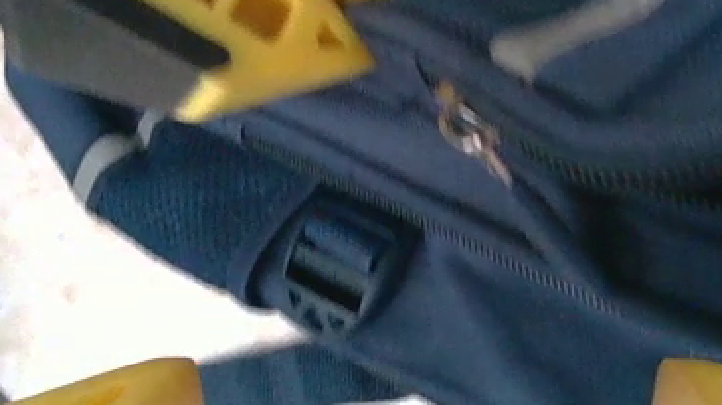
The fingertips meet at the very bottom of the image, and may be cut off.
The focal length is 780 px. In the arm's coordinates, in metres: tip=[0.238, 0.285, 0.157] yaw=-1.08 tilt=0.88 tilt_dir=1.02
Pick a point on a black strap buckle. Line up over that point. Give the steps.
Black strap buckle: pixel (325, 265)
Where the gripper would land: (704, 357)
Offset right in the image: about -0.088 m
Offset up in the image: about 0.026 m
Image right, in the arm's axes = (cos(yaw), sin(yaw)) = (cos(-1.08), sin(-1.08)) = (0.471, -0.882)
Image up, in the arm's axes = (-sin(yaw), cos(yaw)) = (0.882, 0.471)
Move = offset right * image right + offset up * image up = -0.088 * (0.471, -0.882) + 0.026 * (0.882, 0.471) = (-0.019, 0.090) m
New position = tip + move = (0.238, 0.285) + (-0.019, 0.090) = (0.219, 0.375) m
Length of the move = sqrt((-0.019)^2 + 0.090^2) = 0.092 m
Already lined up (within 0.02 m)? 0.092 >= 0.02, so no
